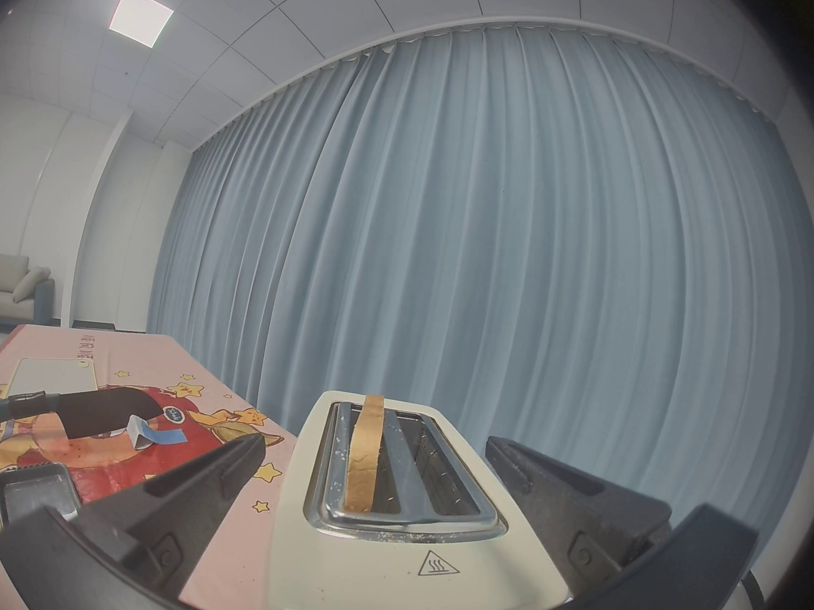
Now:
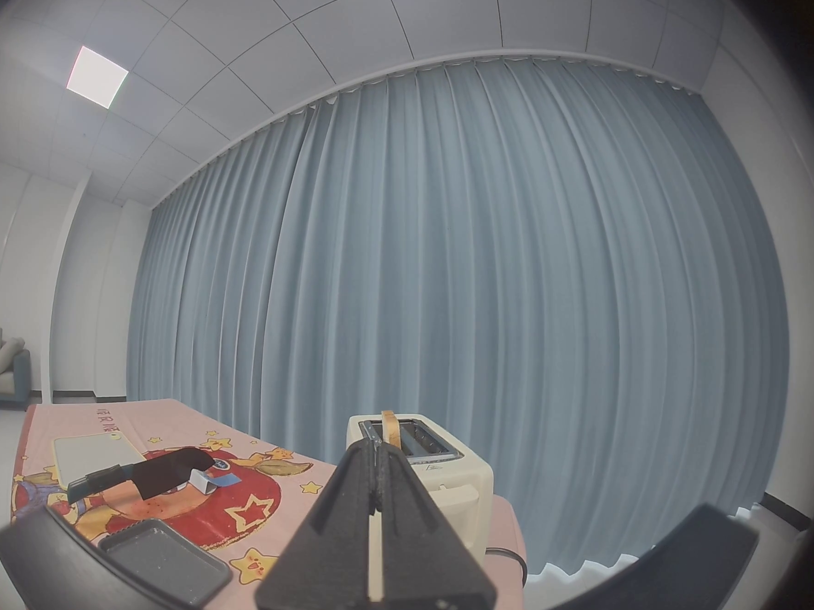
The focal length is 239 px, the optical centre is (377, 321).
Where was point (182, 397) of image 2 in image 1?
[193, 339]
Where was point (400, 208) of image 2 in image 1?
[449, 163]
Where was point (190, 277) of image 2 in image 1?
[217, 221]
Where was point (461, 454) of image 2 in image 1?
[503, 521]
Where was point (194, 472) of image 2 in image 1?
[133, 419]
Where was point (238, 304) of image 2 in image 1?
[258, 251]
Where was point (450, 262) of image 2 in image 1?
[499, 230]
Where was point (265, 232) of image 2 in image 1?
[297, 178]
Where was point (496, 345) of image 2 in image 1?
[538, 338]
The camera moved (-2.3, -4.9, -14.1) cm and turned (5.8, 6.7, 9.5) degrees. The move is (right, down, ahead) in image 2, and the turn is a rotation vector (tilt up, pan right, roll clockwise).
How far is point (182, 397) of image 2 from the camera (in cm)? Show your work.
Same point in image 1: (193, 339)
Lens distortion: too large to triangulate
Estimated depth ≈ 157.2 cm
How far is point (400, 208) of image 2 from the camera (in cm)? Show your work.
Same point in image 1: (449, 163)
Lens distortion: too large to triangulate
Estimated depth ≈ 105.8 cm
